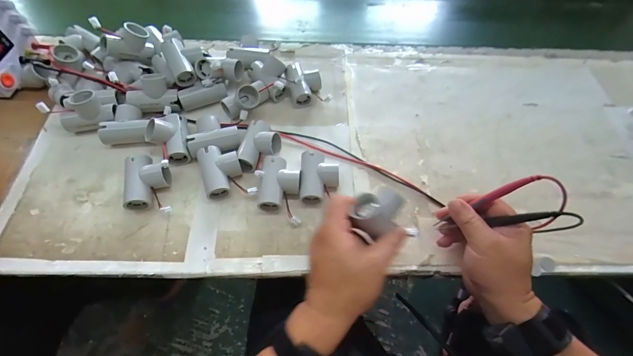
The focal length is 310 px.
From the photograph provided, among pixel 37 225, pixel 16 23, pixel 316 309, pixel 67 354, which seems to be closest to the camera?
pixel 316 309

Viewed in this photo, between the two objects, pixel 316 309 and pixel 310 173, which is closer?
pixel 316 309

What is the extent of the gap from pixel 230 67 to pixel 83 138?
25.2cm

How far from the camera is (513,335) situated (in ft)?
1.009

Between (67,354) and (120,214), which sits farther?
(67,354)

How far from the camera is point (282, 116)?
527 millimetres

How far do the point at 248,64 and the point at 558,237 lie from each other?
0.539 metres

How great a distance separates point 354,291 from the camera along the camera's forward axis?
294 millimetres

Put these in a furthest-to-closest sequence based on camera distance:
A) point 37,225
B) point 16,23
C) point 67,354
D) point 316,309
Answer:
1. point 67,354
2. point 16,23
3. point 37,225
4. point 316,309

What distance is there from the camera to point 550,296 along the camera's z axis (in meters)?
1.104

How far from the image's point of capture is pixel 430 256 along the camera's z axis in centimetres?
41.1

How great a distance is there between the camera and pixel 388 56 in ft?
1.979

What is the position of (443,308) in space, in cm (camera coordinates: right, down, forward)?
(42.2, 43.4, 103.4)

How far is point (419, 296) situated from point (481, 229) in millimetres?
828

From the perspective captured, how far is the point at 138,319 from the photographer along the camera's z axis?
1039 mm

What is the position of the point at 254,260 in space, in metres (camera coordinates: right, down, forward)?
(-0.080, 0.107, 0.401)

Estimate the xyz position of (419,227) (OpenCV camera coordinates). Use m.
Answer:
(0.142, 0.068, 0.428)

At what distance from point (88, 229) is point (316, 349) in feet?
1.122

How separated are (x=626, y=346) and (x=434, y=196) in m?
1.137

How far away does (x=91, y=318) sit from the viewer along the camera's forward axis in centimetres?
103.2

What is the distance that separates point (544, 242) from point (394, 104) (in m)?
0.303

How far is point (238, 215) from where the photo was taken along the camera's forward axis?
43.1cm
